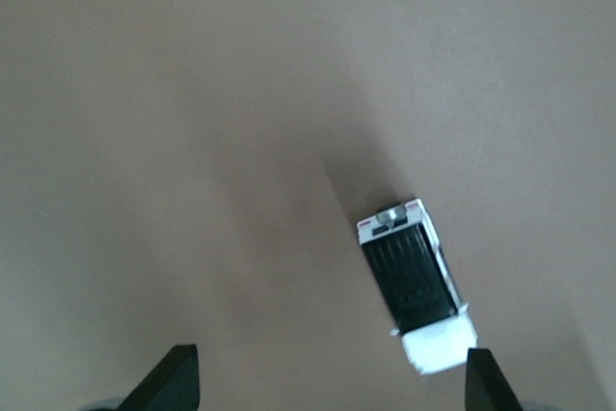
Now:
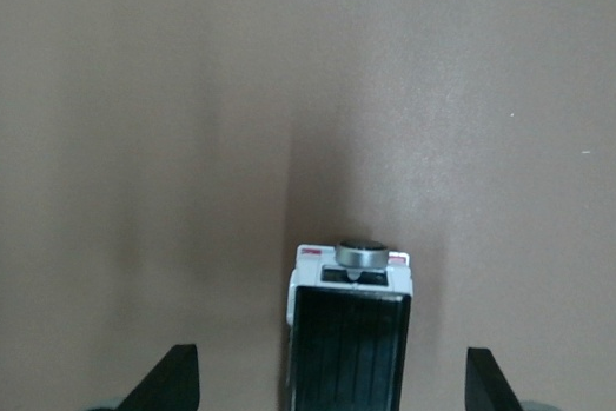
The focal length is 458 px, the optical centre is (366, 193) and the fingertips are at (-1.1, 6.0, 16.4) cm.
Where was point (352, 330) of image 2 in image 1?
[400, 253]
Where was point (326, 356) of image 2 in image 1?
[393, 272]
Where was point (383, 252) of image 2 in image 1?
[401, 205]
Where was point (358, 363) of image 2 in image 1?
[412, 268]
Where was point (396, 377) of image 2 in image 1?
[436, 268]
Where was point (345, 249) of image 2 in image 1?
[380, 213]
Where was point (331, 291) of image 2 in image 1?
[380, 239]
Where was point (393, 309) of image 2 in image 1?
[416, 233]
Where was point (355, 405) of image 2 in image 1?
[422, 292]
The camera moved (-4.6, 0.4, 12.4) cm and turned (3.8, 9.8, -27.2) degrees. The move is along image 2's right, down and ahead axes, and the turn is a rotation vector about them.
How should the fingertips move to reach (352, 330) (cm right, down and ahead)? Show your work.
Match in image 1: (400, 253)
Lens distortion: small
Corrected for the turn = (400, 253) rotated by (-3.8, -9.8, 27.2) degrees = (285, 274)
Shift in x = 285 - 352 = -67 px
Pixels from centre = 285 - 366 = -81 px
Depth = (focal length × move right - pixels from centre × move ahead) / shift = (458 × (-4.6) - (-81) × 12.4) / (-67) = (-2106.8 - (-1004.4)) / (-67) = -1102.4 / (-67) = 16.5 cm
Right of the camera = (x - centre x) × depth / focal length = (352 - 366) × 16.5 / 458 = -0.5 cm
Down from the camera = (y - centre y) × depth / focal length = (330 - 193) × 16.5 / 458 = 4.9 cm
Offset = (right, down, depth) - fingertips = (-0.5, 4.9, 16.5) - (-1.1, 6.0, 16.4) = (0.6, -1.1, 0.1) cm
Would closing now pinch that exact spot? yes
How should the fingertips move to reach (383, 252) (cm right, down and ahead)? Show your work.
Match in image 1: (401, 205)
Lens distortion: small
Corrected for the turn = (401, 205) rotated by (-3.8, -9.8, 27.2) degrees = (309, 231)
Shift in x = 309 - 383 = -74 px
Pixels from centre = 309 - 366 = -57 px
Depth = (focal length × move right - pixels from centre × move ahead) / shift = (458 × (-4.6) - (-57) × 12.4) / (-74) = (-2106.8 - (-706.8)) / (-74) = -1400 / (-74) = 18.9 cm
Right of the camera = (x - centre x) × depth / focal length = (383 - 366) × 18.9 / 458 = 0.7 cm
Down from the camera = (y - centre y) × depth / focal length = (252 - 193) × 18.9 / 458 = 2.4 cm
Offset = (right, down, depth) - fingertips = (0.7, 2.4, 18.9) - (-1.1, 6.0, 16.4) = (1.8, -3.6, 2.5) cm
Would closing now pinch that exact spot? no
